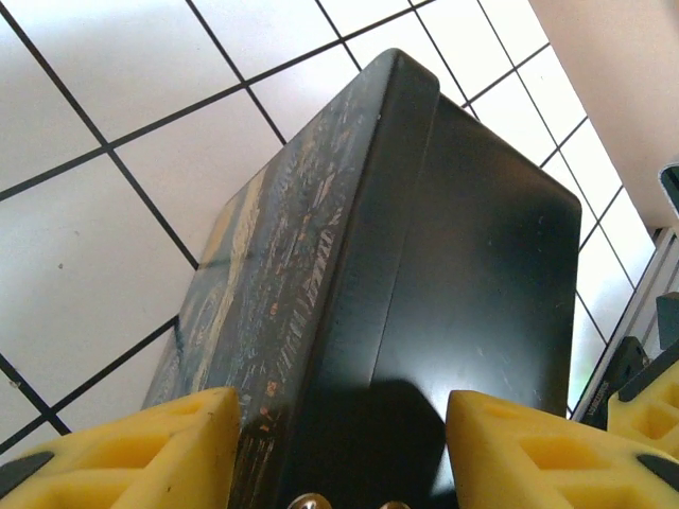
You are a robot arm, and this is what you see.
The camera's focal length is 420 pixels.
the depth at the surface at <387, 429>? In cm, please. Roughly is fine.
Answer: It's 10 centimeters away.
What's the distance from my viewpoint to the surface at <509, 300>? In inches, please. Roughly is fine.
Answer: The surface at <509, 300> sits about 5 inches away.
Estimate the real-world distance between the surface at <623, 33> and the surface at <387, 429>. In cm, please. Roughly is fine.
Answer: Around 60 centimeters.
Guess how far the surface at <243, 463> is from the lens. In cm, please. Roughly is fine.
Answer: Around 9 centimeters.
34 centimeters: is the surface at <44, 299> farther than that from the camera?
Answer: no
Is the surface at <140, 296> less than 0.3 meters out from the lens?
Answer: yes
